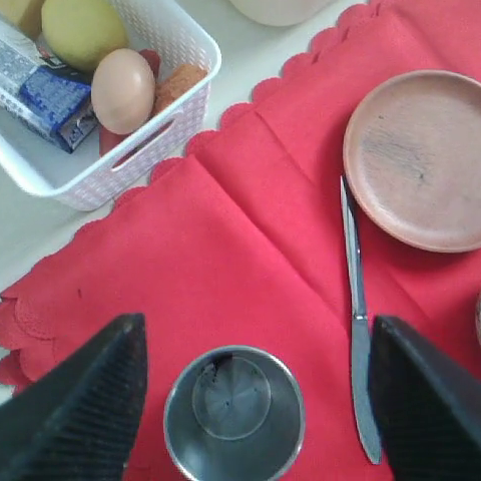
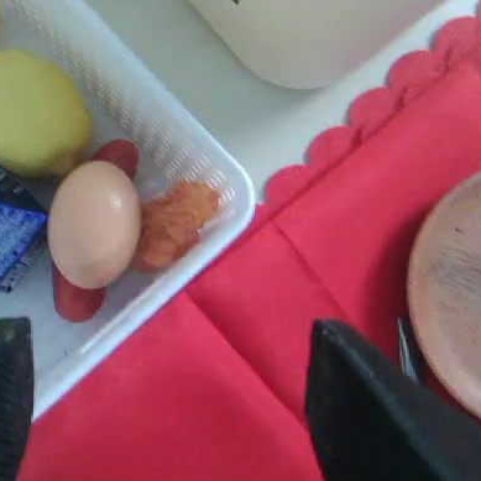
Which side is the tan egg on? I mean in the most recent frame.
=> Left
